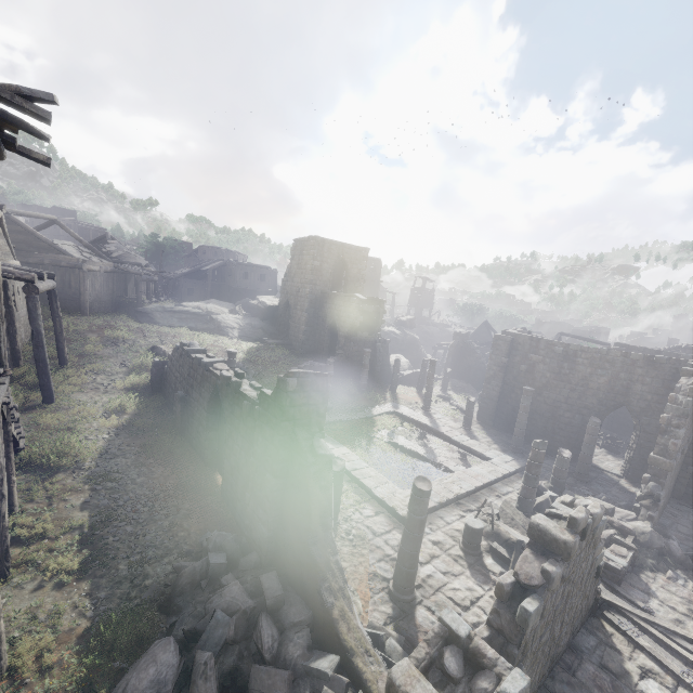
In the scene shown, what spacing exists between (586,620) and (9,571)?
14.3 m

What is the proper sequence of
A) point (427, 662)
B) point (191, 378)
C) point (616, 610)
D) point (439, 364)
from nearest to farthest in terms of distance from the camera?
1. point (427, 662)
2. point (616, 610)
3. point (191, 378)
4. point (439, 364)

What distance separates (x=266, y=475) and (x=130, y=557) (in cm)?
423

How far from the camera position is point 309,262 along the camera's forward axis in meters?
30.6

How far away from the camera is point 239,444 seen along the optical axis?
10836 millimetres

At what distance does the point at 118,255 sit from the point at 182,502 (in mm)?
33968

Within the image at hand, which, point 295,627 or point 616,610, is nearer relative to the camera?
point 295,627

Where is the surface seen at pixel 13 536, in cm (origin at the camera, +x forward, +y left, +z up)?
(879, 845, -482)

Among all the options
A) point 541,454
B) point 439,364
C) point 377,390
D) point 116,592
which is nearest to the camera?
point 116,592

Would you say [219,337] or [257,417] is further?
[219,337]

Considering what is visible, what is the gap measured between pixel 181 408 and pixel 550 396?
70.0 ft

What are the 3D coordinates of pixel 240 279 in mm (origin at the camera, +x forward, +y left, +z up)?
(42344, 12902, 8138)

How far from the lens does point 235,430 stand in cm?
1109

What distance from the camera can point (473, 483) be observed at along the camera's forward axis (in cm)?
1545

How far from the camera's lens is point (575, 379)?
21.0m

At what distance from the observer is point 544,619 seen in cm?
655

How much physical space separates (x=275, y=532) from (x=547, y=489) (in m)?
12.7

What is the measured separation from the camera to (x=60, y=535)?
9.05 metres

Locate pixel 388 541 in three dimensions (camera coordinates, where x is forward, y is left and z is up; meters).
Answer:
(11.59, -1.39, -6.54)

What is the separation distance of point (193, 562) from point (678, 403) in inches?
732

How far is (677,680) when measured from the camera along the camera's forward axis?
8.15 metres

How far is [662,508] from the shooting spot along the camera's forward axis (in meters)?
15.1

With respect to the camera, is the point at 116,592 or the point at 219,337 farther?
the point at 219,337
